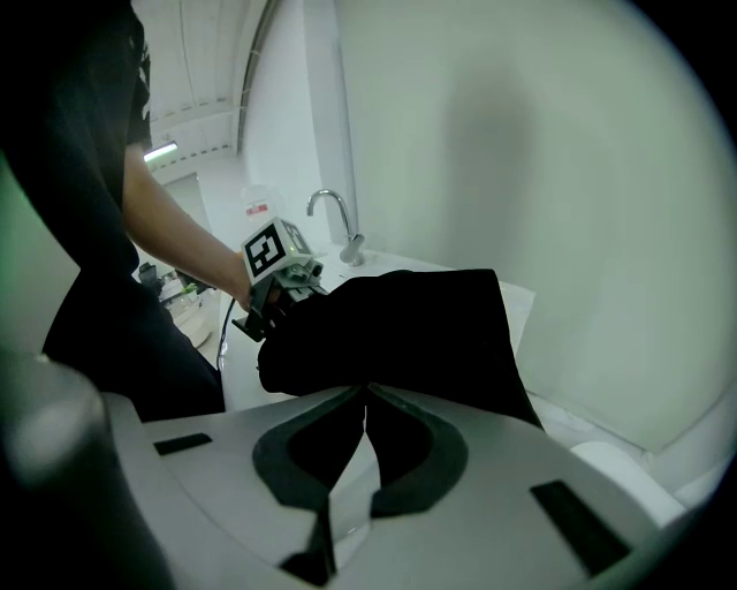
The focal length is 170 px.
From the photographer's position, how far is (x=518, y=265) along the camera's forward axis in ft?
1.187

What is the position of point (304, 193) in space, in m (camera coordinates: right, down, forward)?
(-0.341, -0.546, 0.822)

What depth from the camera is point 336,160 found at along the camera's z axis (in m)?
0.646

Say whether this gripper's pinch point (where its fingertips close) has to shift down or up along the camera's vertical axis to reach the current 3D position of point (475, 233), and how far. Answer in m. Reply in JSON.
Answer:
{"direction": "up", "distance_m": 0.225}

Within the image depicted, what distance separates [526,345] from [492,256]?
266 mm

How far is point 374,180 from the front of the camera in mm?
626

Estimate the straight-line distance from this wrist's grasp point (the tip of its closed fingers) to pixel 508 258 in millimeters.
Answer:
484

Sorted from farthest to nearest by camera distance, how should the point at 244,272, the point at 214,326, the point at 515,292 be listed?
the point at 214,326, the point at 515,292, the point at 244,272

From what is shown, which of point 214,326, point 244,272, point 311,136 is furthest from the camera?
point 214,326

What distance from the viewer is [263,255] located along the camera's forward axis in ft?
0.608

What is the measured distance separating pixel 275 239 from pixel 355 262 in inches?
16.04

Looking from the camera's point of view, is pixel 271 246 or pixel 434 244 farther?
pixel 434 244

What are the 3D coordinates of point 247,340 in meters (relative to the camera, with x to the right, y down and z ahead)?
(-0.257, 0.096, 0.319)

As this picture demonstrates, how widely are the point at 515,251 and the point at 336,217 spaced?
2.274 feet

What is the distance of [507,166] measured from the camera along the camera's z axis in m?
0.284

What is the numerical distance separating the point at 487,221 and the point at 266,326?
53.4 centimetres

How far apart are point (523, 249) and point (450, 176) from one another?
274 millimetres

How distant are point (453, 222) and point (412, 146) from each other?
0.278m

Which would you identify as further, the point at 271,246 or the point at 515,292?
the point at 515,292

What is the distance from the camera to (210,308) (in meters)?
1.932

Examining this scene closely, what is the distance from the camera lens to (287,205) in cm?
112.7

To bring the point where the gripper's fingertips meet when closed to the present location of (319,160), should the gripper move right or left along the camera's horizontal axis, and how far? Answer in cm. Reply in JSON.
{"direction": "left", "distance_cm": 19.9}

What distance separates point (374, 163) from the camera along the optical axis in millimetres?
587

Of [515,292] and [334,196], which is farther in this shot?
[334,196]

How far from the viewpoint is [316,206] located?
0.779 meters

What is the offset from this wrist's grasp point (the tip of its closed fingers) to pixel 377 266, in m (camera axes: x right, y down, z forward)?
(0.035, -0.145, 0.448)

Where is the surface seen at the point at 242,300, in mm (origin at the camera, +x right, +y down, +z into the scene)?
(-179, 7, 216)
